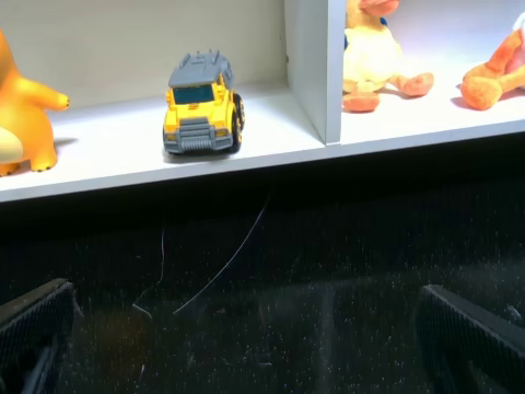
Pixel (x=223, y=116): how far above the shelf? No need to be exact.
Pixel (x=223, y=116) is 4 cm above the shelf.
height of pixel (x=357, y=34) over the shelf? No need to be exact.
Measured up from the shelf, pixel (x=357, y=34) is at 6 cm.
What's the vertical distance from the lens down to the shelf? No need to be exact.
The lens's height over the shelf is 15 cm.
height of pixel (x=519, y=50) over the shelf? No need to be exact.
Measured up from the shelf, pixel (x=519, y=50) is at 4 cm.
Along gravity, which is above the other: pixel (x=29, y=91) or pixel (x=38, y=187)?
Of pixel (x=29, y=91) and pixel (x=38, y=187), pixel (x=29, y=91) is higher.
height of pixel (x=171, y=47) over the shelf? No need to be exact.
Relative to the shelf, the height of pixel (x=171, y=47) is 6 cm.
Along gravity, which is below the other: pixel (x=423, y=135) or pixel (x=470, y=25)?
Of pixel (x=423, y=135) and pixel (x=470, y=25), pixel (x=423, y=135) is lower.
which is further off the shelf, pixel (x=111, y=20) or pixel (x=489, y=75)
Of pixel (x=111, y=20) and pixel (x=489, y=75), pixel (x=111, y=20) is higher.
